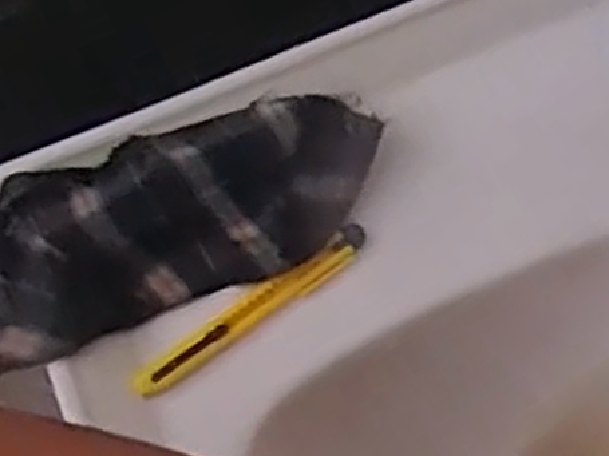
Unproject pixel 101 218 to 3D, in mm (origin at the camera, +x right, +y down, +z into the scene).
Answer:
(-100, -6, 572)

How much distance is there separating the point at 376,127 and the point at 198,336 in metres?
0.145

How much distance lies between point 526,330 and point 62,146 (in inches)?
10.70

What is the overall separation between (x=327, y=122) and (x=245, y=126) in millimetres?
44

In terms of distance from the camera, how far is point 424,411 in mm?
598

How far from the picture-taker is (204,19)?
30.82 inches

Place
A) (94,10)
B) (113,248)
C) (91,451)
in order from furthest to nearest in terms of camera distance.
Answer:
(94,10)
(113,248)
(91,451)

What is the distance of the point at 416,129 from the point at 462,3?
0.270ft

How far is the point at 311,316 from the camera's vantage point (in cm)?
57.2

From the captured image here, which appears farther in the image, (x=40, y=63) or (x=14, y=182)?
(x=40, y=63)

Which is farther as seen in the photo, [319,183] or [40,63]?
[40,63]

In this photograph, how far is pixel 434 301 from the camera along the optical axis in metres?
0.574

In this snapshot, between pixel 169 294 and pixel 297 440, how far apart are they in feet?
0.337

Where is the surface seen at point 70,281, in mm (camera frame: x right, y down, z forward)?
(-113, 26, 563)

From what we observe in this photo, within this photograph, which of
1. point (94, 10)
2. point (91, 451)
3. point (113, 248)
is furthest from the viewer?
point (94, 10)

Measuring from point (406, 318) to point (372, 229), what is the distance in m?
0.052

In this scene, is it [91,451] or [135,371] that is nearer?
[91,451]

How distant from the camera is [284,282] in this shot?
1.883 ft

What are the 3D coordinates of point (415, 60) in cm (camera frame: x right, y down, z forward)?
(6.4, -9.7, 61.1)

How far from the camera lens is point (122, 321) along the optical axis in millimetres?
575

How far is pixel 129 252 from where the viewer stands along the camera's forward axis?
56.2 centimetres

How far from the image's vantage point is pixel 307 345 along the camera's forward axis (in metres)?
0.569

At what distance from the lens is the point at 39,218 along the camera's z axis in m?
0.579
